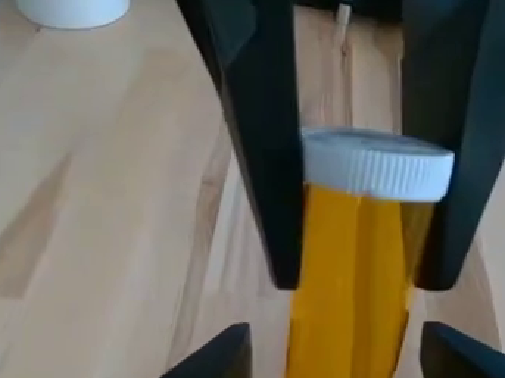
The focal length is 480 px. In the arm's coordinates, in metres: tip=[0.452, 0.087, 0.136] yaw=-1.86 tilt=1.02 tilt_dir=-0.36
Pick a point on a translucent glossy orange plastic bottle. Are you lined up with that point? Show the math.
Translucent glossy orange plastic bottle: pixel (376, 172)
Spot straight below the gripper: (346, 340)
Offset right in the image ≈ -0.003 m
Offset up in the image ≈ 0.010 m
Image right, in the arm's axes = (cos(yaw), sin(yaw)) = (cos(-1.86), sin(-1.86)) = (-0.285, -0.958)
Image up, in the arm's axes = (-sin(yaw), cos(yaw)) = (0.958, -0.285)
Move = offset right × image right + offset up × image up = -0.003 × (-0.285, -0.958) + 0.010 × (0.958, -0.285) = (0.010, 0.000) m
New position = tip + move = (0.452, 0.087) + (0.010, 0.000) = (0.462, 0.087) m
Length of the move = √(0.010² + 0.000²) = 0.010 m
Lined up (within 0.02 m)? 0.010 < 0.02, so yes
